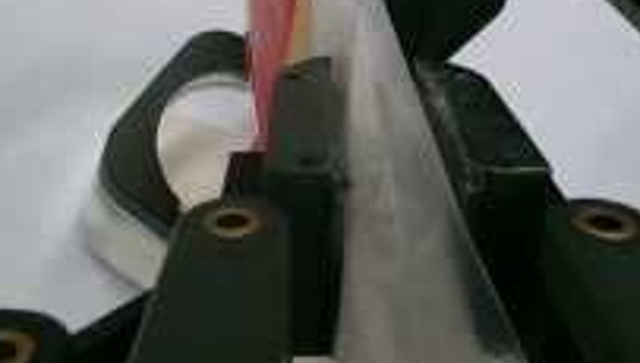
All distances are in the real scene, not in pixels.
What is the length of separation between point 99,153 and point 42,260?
1.96 inches

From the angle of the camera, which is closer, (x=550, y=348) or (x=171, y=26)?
(x=550, y=348)

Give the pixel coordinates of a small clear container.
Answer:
(181, 143)

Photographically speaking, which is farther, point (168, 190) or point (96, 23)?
point (96, 23)

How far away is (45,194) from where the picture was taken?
0.277 meters

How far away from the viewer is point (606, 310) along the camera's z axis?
64 mm

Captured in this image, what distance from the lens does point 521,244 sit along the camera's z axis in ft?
0.274

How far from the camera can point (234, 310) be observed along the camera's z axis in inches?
2.54

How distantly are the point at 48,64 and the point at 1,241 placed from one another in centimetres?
7.9

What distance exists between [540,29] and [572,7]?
0.124 ft

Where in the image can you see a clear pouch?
(379,140)

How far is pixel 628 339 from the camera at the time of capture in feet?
0.199

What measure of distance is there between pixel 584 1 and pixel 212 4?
0.255 m

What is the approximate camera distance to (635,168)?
41.3 cm

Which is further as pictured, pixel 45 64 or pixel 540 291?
pixel 45 64

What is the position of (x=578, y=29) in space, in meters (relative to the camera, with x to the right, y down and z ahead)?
(0.165, -0.097, 0.432)

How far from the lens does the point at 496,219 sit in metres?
0.082

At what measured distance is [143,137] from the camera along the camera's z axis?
214 millimetres

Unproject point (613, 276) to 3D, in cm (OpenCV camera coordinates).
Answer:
(2.8, 0.9, 6.8)
